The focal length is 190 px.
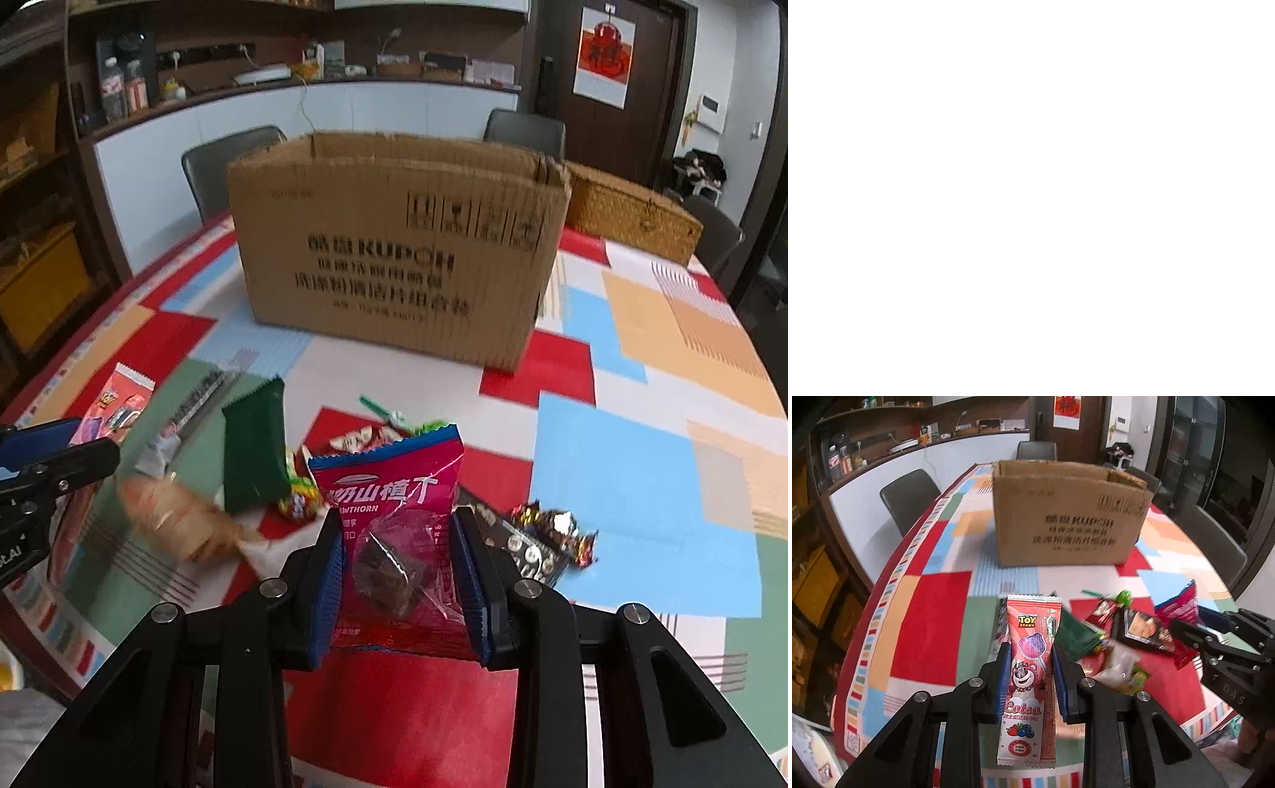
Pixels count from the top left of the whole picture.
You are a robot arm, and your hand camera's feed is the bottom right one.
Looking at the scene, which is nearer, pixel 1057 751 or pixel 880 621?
pixel 1057 751

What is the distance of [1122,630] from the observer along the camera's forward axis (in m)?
0.22

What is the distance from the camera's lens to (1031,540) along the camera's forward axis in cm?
25.9

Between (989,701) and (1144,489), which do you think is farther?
(1144,489)

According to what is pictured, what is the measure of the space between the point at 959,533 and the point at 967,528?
0.03 m

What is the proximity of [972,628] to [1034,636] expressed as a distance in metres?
0.14

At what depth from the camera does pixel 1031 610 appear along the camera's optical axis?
0.13 m

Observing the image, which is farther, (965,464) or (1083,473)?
(965,464)

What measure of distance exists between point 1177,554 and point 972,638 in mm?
519

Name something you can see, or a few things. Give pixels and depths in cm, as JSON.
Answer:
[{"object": "pink lollipop packet", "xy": [1026, 673], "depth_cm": 11.1}, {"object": "dark biscuit packet", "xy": [1142, 628], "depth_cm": 21.8}, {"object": "green lollipop", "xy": [1122, 597], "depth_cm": 24.6}]

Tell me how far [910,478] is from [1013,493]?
85.8 cm

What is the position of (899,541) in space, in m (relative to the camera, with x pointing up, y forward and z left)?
(0.381, 0.928, 0.853)

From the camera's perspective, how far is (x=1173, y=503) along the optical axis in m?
1.22

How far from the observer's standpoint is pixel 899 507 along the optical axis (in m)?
0.58

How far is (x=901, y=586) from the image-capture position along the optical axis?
0.27 m

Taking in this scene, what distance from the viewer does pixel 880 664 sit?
7.24 inches

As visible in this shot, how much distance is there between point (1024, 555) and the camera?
282 mm

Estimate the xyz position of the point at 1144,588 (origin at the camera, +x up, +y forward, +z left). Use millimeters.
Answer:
(23, 287, -204)
